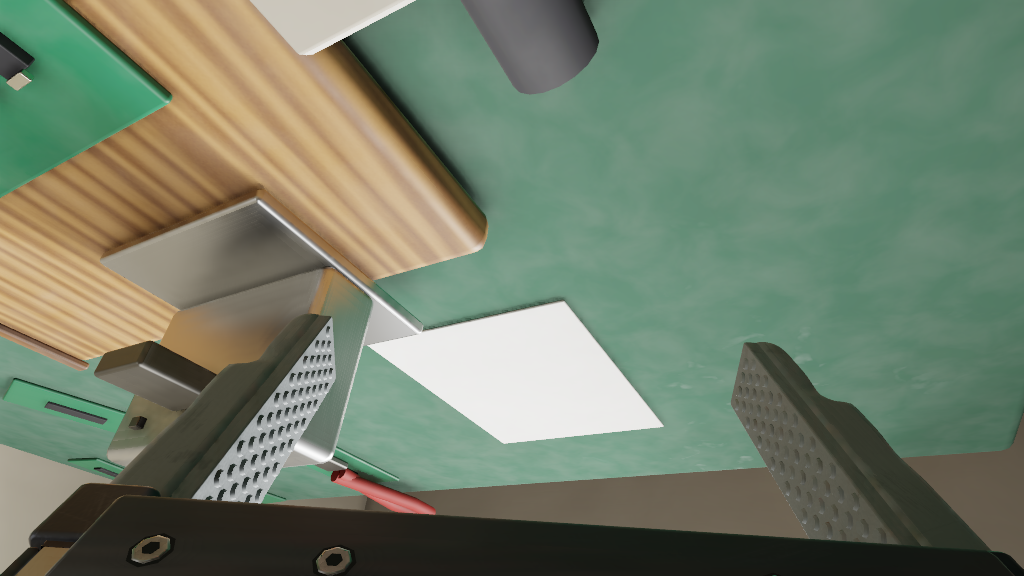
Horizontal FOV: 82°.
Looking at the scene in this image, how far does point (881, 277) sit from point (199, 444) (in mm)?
496

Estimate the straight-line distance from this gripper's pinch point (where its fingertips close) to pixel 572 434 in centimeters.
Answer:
64.2

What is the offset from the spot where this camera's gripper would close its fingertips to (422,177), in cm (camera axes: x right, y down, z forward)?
(-6.2, -8.8, 20.1)

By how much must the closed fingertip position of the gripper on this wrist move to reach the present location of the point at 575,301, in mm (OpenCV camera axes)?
(50, -8, 363)

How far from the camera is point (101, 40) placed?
29.1 centimetres

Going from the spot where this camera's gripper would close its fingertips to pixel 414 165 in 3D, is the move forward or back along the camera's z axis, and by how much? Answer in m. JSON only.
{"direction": "forward", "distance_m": 0.194}

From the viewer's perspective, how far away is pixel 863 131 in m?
0.35

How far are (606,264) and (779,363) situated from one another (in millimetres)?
334

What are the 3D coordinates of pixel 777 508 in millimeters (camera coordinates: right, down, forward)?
(674, 560, 1491)

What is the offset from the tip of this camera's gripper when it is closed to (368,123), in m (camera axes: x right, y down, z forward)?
(-0.087, -0.112, 0.167)

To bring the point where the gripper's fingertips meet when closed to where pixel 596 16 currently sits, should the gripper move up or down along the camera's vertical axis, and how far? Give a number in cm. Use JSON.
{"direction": "up", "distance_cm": 16.1}

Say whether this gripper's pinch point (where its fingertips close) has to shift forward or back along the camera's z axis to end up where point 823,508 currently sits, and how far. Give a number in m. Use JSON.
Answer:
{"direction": "back", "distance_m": 0.049}

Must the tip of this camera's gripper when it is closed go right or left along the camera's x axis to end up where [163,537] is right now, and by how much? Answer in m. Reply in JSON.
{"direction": "left", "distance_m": 0.047}

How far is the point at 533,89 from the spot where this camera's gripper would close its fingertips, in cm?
17.9

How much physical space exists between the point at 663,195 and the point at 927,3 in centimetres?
17.3

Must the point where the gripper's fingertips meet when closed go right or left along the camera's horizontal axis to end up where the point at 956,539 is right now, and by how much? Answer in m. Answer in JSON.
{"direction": "right", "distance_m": 0.063}

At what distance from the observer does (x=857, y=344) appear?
0.54 metres

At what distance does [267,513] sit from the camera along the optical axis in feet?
0.24

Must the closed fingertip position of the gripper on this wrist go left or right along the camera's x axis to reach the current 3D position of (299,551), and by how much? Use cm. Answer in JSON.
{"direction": "left", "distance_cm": 3.1}

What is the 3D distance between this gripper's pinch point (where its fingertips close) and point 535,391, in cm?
52.5
